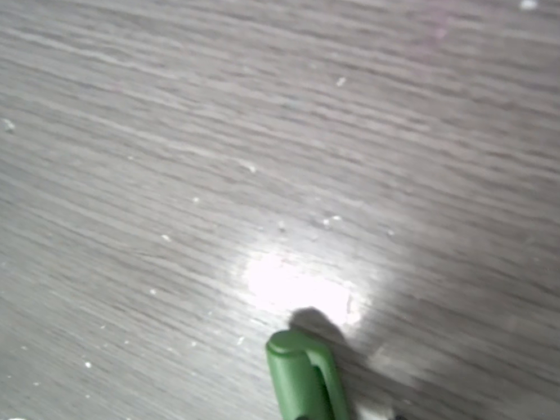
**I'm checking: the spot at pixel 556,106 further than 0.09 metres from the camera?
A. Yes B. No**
B. No

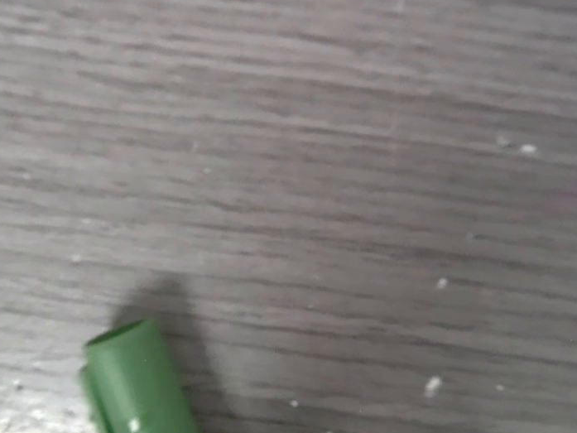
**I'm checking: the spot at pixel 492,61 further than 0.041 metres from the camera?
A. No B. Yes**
B. Yes

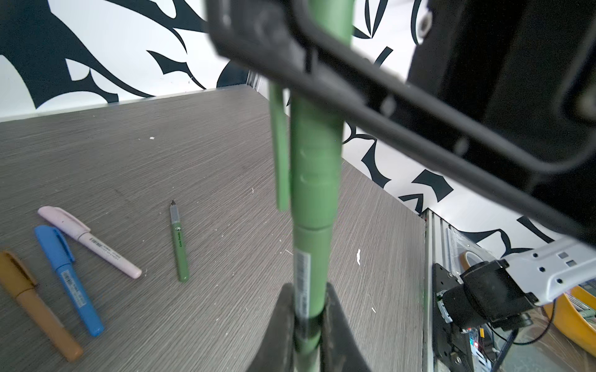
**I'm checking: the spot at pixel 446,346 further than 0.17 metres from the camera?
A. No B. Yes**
B. Yes

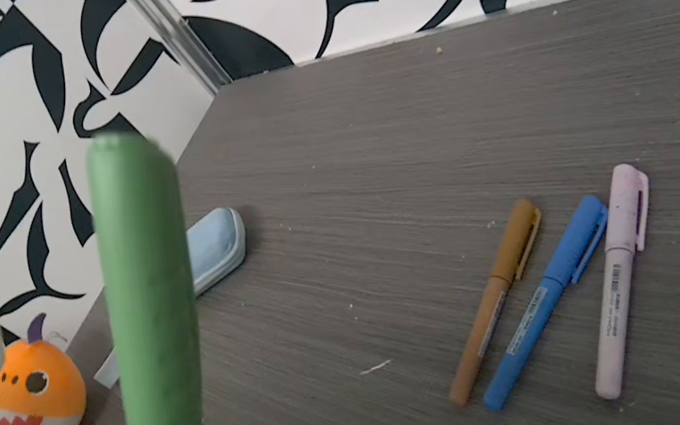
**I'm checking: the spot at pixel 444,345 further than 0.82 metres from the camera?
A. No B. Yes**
A. No

